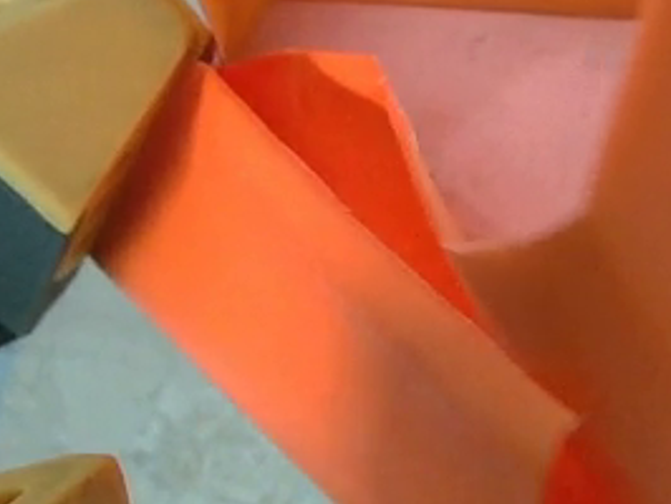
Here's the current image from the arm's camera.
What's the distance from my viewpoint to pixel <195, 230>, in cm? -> Around 16.2 cm.
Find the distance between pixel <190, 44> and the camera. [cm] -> Around 16.6 cm.
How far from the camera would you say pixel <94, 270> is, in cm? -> Around 66.8 cm.
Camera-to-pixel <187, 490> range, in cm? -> Around 50.9 cm.
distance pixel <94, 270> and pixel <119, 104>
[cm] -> Around 51.9 cm.
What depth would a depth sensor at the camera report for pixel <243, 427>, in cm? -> Around 48.2 cm.
